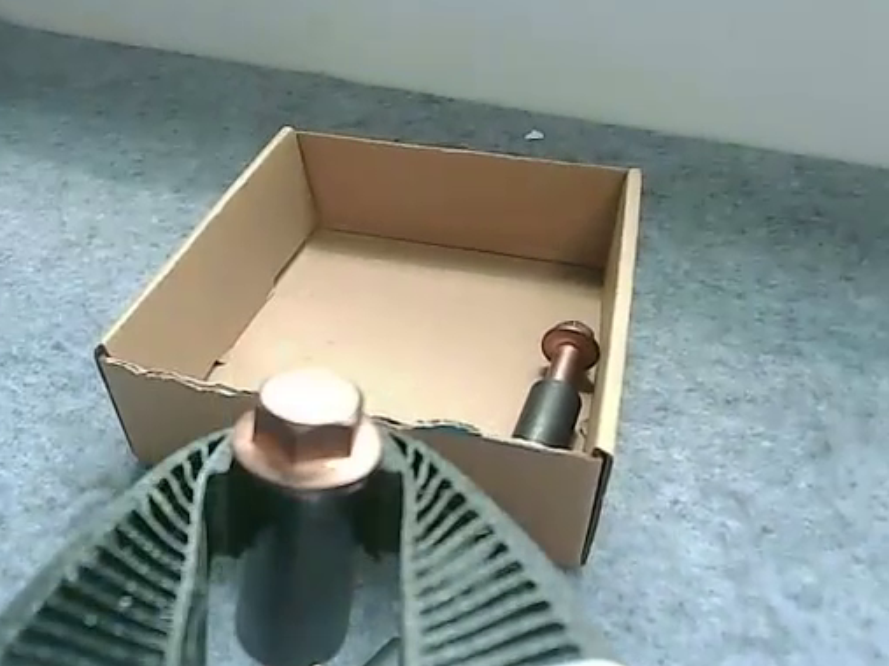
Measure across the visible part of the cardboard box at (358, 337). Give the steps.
Actual span ≈ 15.2 cm
Edge pixels: (128, 310), (623, 370)
Span in the image = √((623 − 128)² + (370 − 310)²) = 499 px
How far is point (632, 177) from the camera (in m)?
0.303
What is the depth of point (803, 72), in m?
0.389
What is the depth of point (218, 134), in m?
0.473
